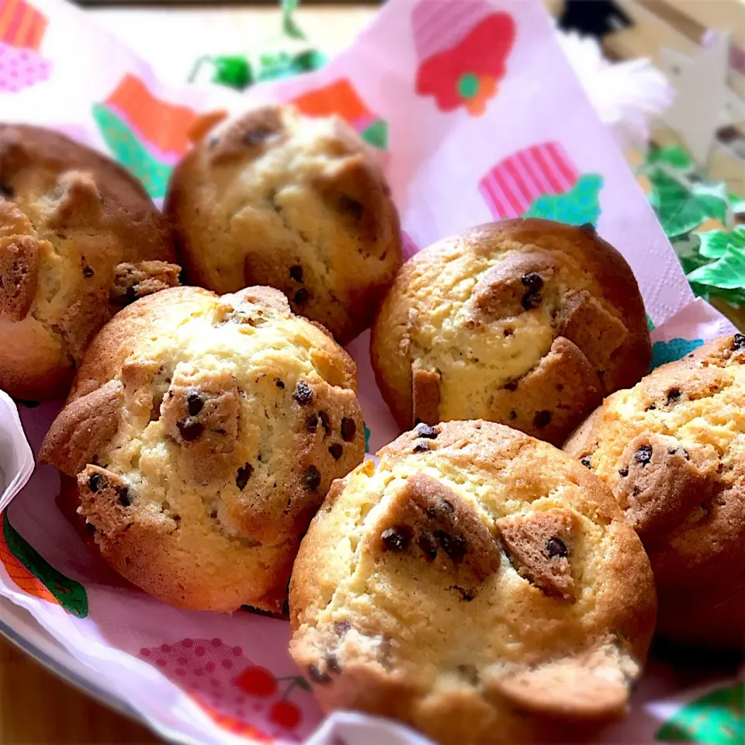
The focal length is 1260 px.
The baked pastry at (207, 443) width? 70 millimetres
